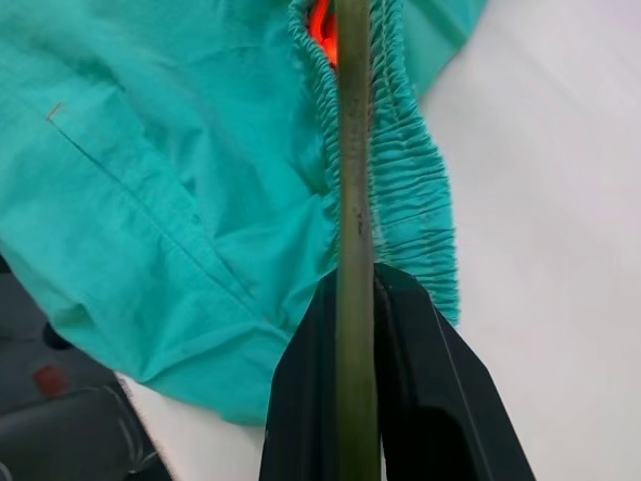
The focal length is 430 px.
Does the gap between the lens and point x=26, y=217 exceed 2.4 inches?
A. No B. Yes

B.

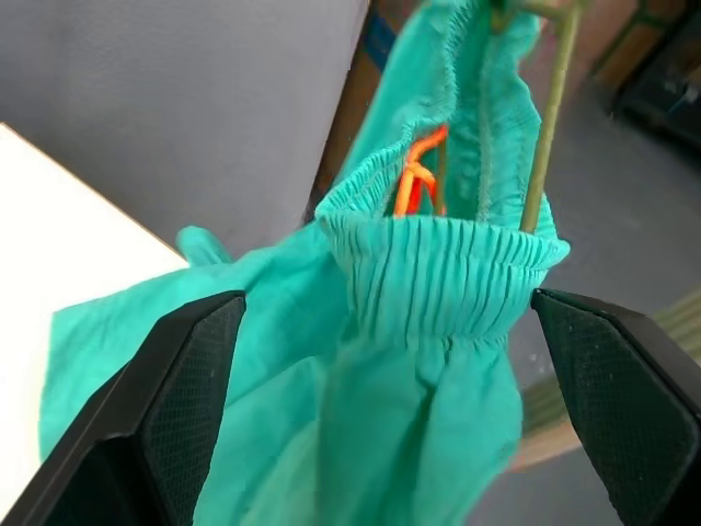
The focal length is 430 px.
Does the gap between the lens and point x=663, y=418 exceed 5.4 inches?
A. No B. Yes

A.

